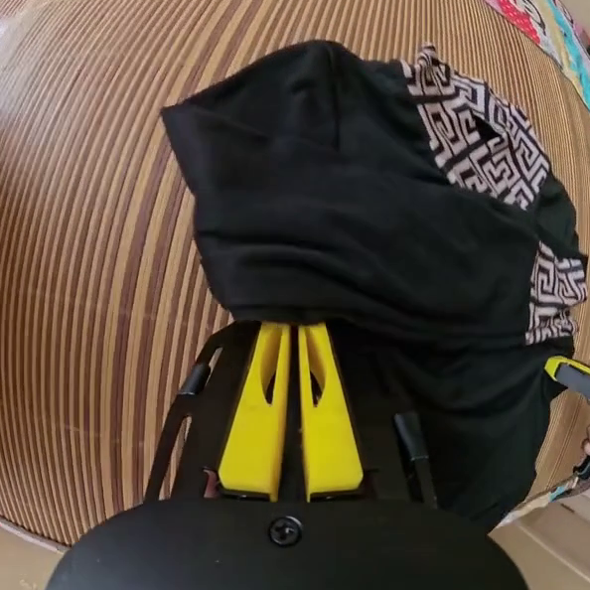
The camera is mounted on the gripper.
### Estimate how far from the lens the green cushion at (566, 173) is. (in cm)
no green cushion in this image

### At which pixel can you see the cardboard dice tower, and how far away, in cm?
not visible

